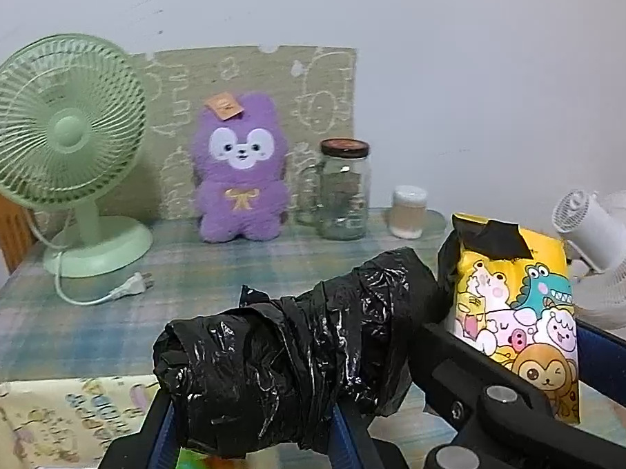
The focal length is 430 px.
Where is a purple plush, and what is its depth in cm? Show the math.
Position in the image: (240, 153)
Opposite edges: (196, 168), (283, 164)
Size in pixels = √((283 − 196)² + (168 − 164)²) = 87 px
Actual size ≈ 12.7 cm
Distance from the camera = focal length × actual size ÷ size in pixels = 430 × 12.7 ÷ 87 = 62.8 cm
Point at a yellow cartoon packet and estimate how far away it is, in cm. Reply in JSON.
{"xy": [505, 274], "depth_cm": 12.4}
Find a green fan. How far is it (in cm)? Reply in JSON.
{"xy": [60, 119], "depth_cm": 40.4}
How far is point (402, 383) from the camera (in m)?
0.120
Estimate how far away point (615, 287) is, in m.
0.566
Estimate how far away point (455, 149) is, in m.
0.671
